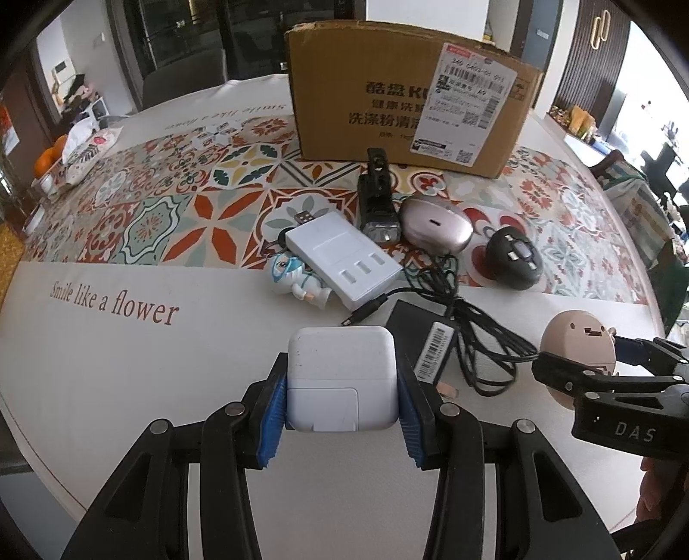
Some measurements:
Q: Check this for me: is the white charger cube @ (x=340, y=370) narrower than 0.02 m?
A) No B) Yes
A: A
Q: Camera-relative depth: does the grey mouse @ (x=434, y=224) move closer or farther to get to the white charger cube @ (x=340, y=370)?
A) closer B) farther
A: A
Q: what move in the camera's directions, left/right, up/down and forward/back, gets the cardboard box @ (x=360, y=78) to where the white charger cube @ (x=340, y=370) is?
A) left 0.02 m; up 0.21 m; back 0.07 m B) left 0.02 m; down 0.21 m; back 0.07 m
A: B
